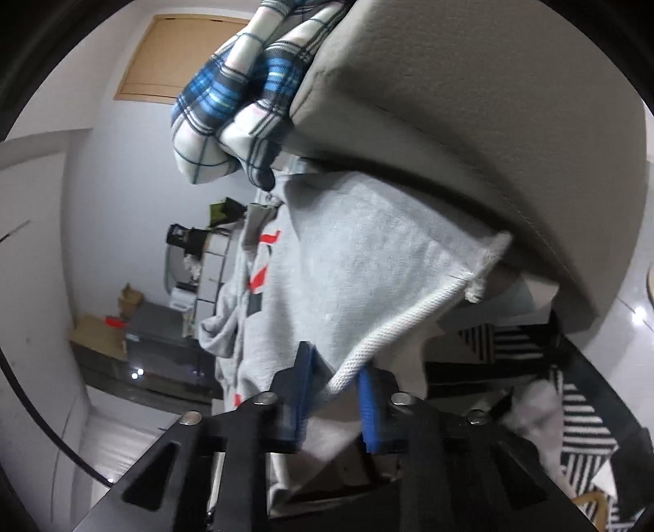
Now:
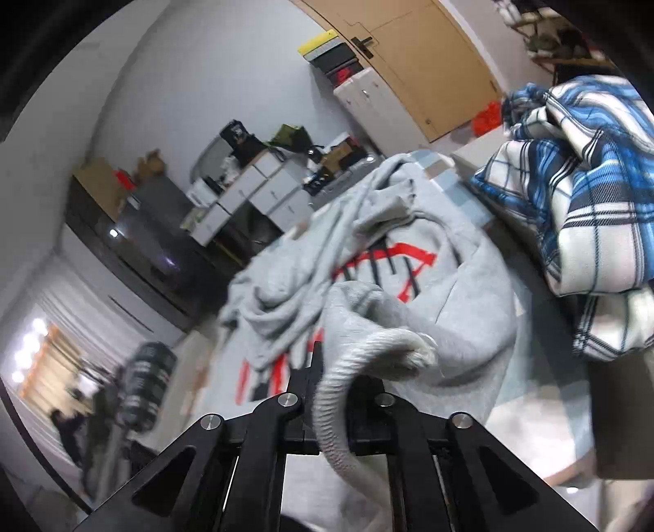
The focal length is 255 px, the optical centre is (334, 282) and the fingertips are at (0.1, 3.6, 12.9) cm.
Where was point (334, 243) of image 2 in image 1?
[242, 263]
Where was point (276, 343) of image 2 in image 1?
[234, 356]
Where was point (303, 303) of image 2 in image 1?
[237, 316]
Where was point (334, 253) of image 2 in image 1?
[243, 270]
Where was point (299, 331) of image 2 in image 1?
[240, 336]
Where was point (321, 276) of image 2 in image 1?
[240, 290]
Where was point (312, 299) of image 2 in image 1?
[241, 310]
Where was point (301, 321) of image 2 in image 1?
[240, 329]
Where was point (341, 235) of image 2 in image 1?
[244, 254]
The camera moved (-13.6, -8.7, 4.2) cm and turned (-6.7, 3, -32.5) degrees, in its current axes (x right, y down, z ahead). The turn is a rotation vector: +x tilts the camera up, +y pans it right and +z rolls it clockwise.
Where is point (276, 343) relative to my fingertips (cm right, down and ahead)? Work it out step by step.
Same point in image 1: (234, 356)
Lens distortion: too large to triangulate
Depth by eye ≈ 31.7 cm
Right of the camera ≈ -7.4 cm
Down from the camera ≈ 8.0 cm
From the fingertips = (right, down, depth) - fingertips = (-7.4, 8.0, 31.7) - (0.1, 3.6, 12.9) = (-7.5, 4.4, 18.8) cm
Between the fingers? no
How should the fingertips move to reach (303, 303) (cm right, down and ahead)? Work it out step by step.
Same point in image 1: (237, 316)
Lens distortion: too large to triangulate
Depth by eye ≈ 33.2 cm
Right of the camera = (x - centre x) × depth / focal length = (303 - 334) × 33.2 / 255 = -4.0 cm
Down from the camera = (y - centre y) × depth / focal length = (303 - 282) × 33.2 / 255 = 2.7 cm
From the fingertips = (right, down, depth) - fingertips = (-4.0, 2.7, 33.2) - (0.1, 3.6, 12.9) = (-4.1, -0.9, 20.3) cm
Between the fingers? no
